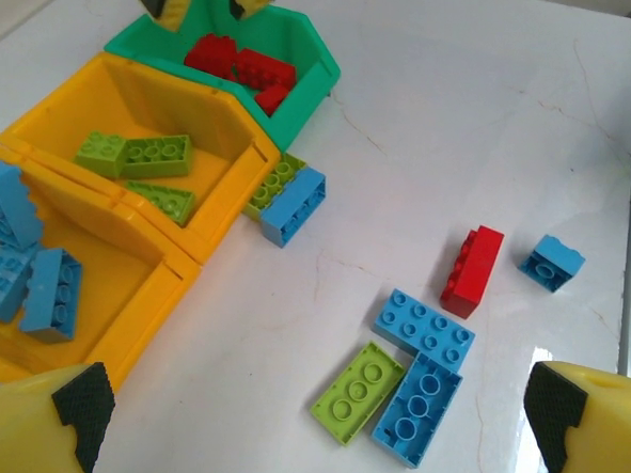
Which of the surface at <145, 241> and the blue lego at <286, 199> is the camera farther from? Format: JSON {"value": "blue lego at <286, 199>"}
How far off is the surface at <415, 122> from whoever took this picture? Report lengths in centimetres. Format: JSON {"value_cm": 41.8}
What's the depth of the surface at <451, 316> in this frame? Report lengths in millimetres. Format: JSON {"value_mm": 316}
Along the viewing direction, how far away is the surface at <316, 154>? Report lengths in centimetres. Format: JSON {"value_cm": 39.9}
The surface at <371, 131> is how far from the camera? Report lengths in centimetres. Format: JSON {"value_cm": 41.2}
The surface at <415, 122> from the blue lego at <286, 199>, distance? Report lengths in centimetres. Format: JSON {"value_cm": 17.1}
